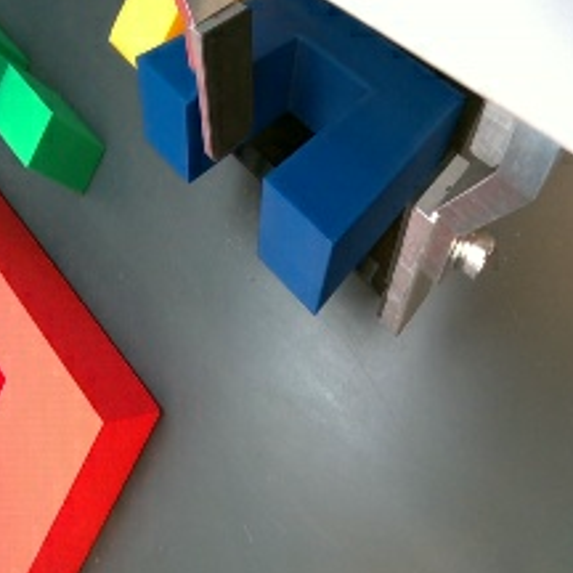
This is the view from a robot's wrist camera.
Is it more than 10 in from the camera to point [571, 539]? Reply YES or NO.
NO
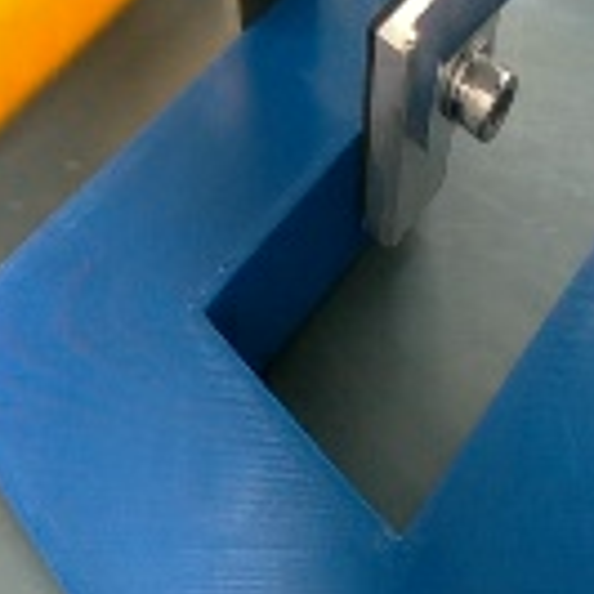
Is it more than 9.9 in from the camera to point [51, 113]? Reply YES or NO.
NO
